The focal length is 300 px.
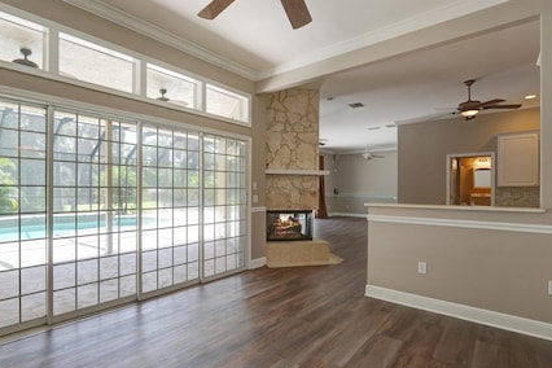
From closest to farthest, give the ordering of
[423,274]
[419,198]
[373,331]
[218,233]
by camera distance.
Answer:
[373,331]
[423,274]
[218,233]
[419,198]

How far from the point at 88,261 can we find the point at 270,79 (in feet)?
12.1

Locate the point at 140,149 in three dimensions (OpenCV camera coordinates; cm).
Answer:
(-163, -41, 337)

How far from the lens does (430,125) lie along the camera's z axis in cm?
852

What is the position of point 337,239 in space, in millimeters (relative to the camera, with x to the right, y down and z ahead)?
(1533, 1493, 8443)

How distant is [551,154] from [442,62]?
7.49 ft

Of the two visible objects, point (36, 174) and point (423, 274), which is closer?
point (36, 174)

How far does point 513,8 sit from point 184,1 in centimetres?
312

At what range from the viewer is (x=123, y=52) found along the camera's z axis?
3180 mm

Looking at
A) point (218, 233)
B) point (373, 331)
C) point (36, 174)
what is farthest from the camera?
point (218, 233)

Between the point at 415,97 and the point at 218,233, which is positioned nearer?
the point at 218,233

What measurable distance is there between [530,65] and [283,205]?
13.8 feet

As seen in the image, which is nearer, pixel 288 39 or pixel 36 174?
pixel 36 174

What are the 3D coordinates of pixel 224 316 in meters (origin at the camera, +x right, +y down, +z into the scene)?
(-0.56, 1.38, 3.05)

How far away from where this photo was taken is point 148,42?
344 cm

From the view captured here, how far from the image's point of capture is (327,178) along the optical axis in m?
14.5

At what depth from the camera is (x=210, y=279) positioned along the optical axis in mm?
4208

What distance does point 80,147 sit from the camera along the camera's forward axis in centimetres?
284

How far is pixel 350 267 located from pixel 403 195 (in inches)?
165

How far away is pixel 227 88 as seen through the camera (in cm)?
455

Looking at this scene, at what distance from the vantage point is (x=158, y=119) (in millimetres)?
3531

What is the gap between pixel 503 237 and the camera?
10.9ft

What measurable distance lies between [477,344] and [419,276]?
88 centimetres
